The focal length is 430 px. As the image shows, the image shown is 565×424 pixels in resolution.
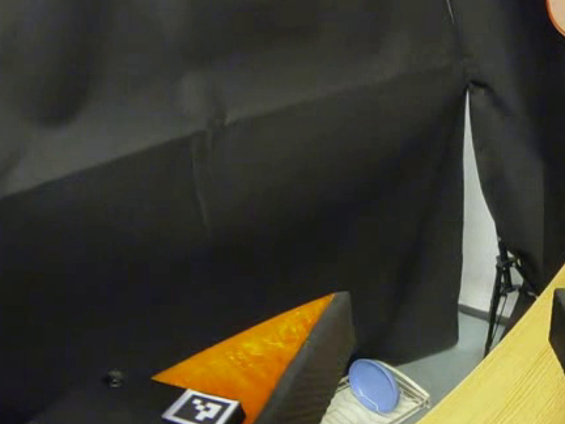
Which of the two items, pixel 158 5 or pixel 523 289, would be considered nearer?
pixel 158 5

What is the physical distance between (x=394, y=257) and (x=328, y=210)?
0.311 meters

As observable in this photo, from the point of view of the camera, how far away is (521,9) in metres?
0.750

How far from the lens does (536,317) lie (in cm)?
50.1

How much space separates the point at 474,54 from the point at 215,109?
707 mm

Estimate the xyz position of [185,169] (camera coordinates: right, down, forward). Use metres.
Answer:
(-0.139, -0.060, 0.580)

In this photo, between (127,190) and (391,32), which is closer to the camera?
(127,190)

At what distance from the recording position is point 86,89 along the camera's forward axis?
482mm

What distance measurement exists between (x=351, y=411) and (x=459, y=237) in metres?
0.698

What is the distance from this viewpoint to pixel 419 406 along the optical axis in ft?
3.615

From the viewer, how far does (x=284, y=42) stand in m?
0.631

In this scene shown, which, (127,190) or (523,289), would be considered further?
(523,289)

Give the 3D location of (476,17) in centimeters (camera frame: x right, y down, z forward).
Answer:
(45.5, -54.5, 84.2)

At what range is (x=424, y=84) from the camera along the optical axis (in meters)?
0.836

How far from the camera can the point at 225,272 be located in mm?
672

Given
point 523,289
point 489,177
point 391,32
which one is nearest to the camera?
point 391,32

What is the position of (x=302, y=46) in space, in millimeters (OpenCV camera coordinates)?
(21, -308, 652)

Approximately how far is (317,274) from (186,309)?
285mm

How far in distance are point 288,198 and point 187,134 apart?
0.212 meters

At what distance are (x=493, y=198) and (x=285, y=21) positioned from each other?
0.794 metres

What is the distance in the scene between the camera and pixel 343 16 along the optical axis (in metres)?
0.686

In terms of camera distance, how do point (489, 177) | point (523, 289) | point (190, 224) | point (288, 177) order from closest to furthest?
1. point (190, 224)
2. point (288, 177)
3. point (489, 177)
4. point (523, 289)

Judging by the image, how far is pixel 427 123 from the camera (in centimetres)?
87.4
